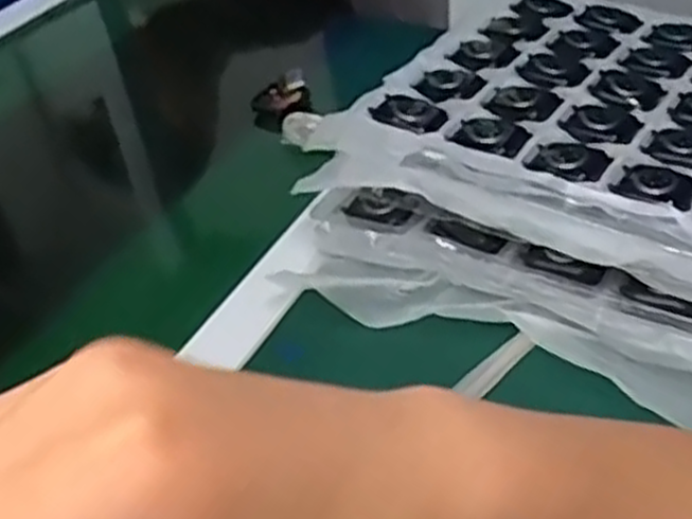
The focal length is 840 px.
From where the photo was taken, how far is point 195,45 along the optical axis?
4.330ft

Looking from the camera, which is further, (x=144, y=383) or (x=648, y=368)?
(x=648, y=368)

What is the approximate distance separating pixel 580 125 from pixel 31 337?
1.93 meters

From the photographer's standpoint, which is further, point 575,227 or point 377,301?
point 377,301

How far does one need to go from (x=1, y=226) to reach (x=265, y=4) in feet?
2.94

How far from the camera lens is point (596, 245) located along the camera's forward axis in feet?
1.46

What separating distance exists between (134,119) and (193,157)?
0.753 feet

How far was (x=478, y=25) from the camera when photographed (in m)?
0.62

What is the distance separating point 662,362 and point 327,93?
93.8 centimetres

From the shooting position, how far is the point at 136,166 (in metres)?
1.07

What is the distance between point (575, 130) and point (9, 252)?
1.66 m

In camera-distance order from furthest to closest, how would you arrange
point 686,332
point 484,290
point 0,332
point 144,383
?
point 0,332 → point 484,290 → point 686,332 → point 144,383

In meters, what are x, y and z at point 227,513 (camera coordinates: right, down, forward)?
(-0.019, 0.042, 0.140)

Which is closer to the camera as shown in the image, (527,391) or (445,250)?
(527,391)

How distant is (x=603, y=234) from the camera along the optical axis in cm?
44.3

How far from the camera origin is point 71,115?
5.919 feet

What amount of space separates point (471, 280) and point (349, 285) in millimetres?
72

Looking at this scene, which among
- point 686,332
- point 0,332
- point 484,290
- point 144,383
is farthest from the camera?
point 0,332

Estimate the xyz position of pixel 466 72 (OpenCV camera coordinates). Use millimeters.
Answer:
(82, -122, 566)

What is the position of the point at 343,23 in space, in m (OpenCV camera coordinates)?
(0.006, -0.317, 1.210)

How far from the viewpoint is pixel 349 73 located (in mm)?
1261

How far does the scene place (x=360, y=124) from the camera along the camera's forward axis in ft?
1.74

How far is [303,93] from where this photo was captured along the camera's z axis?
27.79 inches
